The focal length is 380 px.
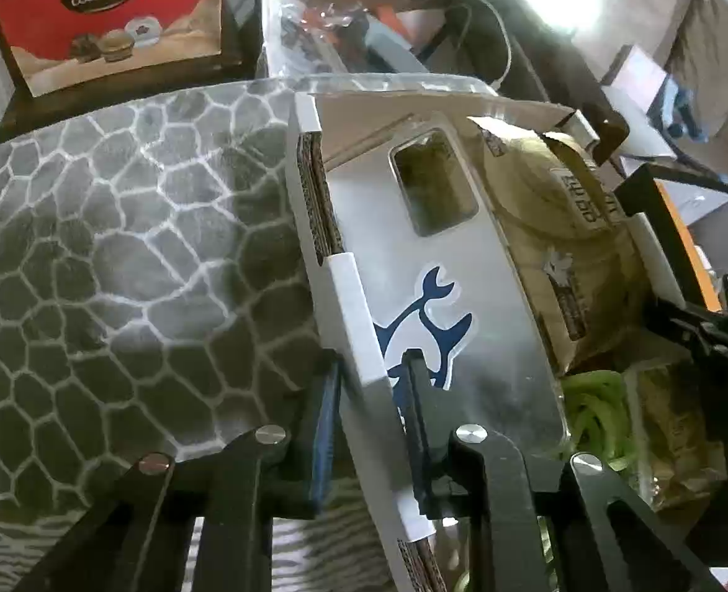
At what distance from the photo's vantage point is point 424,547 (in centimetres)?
9.9

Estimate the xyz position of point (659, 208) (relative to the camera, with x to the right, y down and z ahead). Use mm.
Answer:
(220, -60, 218)

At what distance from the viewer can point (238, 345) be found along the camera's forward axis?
167 millimetres

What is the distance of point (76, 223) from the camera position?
0.164 m

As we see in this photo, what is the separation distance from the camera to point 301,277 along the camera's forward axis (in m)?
0.185

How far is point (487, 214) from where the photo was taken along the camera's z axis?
0.155 metres

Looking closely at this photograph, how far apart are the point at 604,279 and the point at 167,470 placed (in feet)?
0.555

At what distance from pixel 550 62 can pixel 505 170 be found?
1.278ft

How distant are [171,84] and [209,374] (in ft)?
1.602

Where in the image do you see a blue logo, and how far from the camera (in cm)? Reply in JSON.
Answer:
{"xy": [432, 286], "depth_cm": 16.1}

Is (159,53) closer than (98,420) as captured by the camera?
No

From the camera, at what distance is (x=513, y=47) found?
1.427 ft

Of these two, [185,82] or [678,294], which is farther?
[185,82]

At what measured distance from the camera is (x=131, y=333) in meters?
0.156

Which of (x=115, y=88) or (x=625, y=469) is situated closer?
(x=625, y=469)

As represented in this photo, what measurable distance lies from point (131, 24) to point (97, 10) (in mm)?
60

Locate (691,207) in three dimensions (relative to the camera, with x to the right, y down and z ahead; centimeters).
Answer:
(38.1, -9.3, 31.6)

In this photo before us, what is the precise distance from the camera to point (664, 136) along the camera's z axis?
698 millimetres
